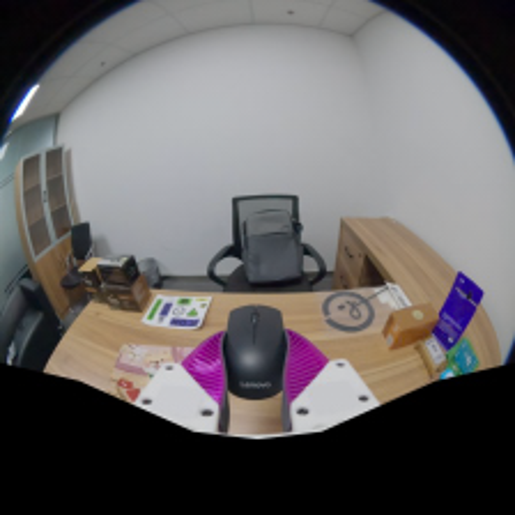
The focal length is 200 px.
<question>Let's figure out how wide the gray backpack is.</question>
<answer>Around 0.31 meters, I'd say.</answer>
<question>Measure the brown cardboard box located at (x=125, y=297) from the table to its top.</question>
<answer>It stands 0.09 meters high.</answer>
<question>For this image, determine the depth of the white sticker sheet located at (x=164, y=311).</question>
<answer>The depth is 0.55 meters.</answer>
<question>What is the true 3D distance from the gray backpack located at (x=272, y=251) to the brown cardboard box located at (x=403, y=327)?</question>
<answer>About 0.83 meters apart.</answer>
